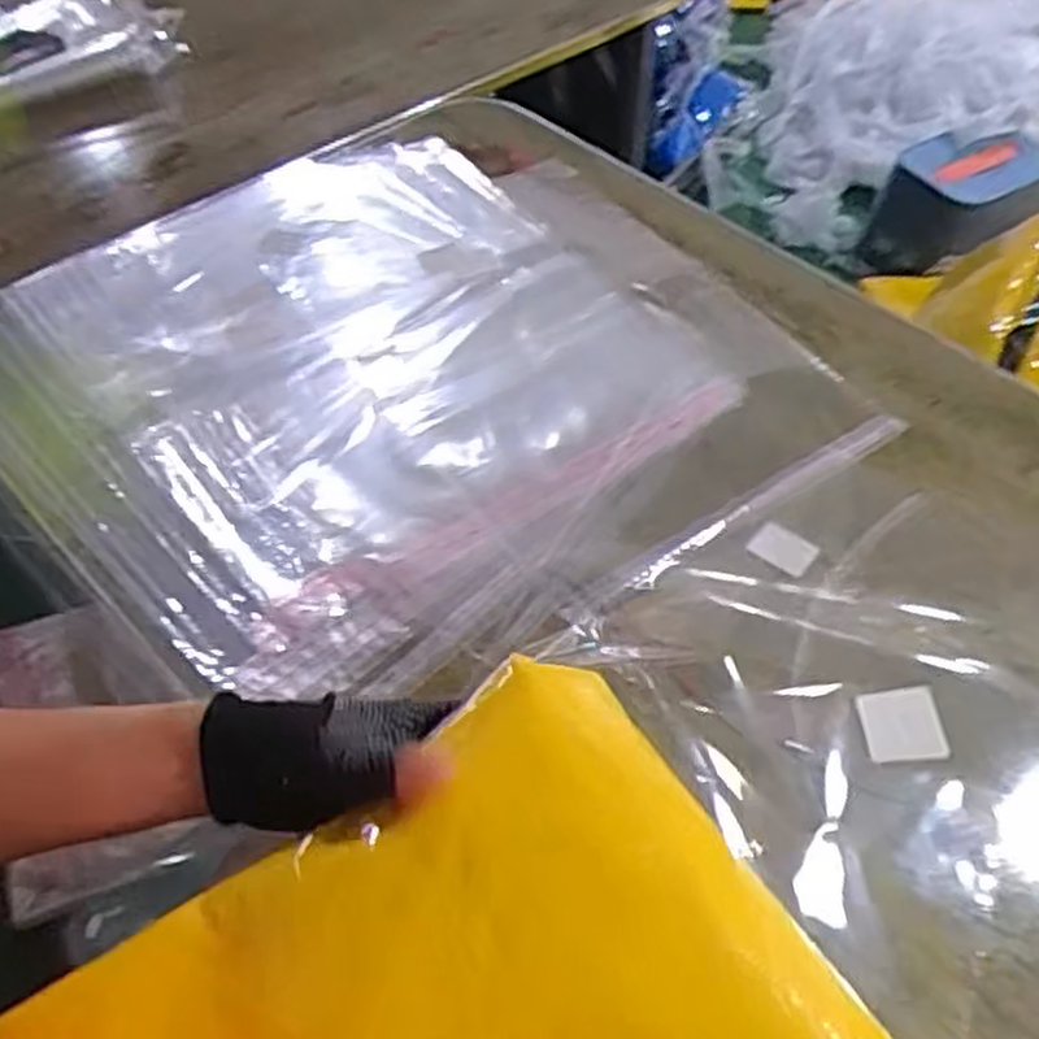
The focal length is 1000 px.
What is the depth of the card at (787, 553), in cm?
64.5
